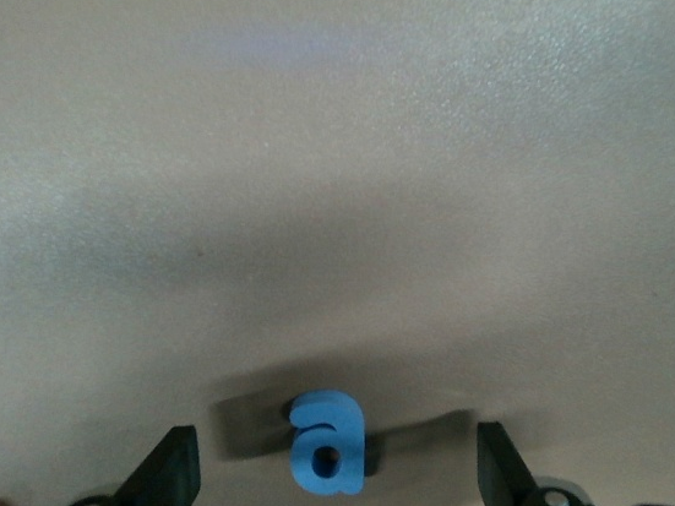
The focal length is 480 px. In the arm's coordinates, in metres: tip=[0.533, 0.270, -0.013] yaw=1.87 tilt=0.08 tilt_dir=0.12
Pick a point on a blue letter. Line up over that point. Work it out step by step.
Blue letter: at (327, 451)
Spot straight below the gripper: (338, 430)
Gap right in the image ~ -0.004 m
Gap up in the image ~ -0.003 m
Image right, in the arm's axes = (cos(yaw), sin(yaw)) = (cos(1.87), sin(1.87)) = (-0.295, 0.956)
Image up, in the arm's axes = (-sin(yaw), cos(yaw)) = (-0.956, -0.295)
Move = gap right * image right + gap up * image up = -0.004 * (-0.295, 0.956) + (-0.003) * (-0.956, -0.295) = (0.004, -0.003) m
Target = tip + move = (0.533, 0.270) + (0.004, -0.003) = (0.537, 0.267) m
Length of the move = sqrt(0.004**2 + (-0.003)**2) = 0.005 m
Lined up before the move (within 0.02 m)? 0.005 < 0.02, so yes
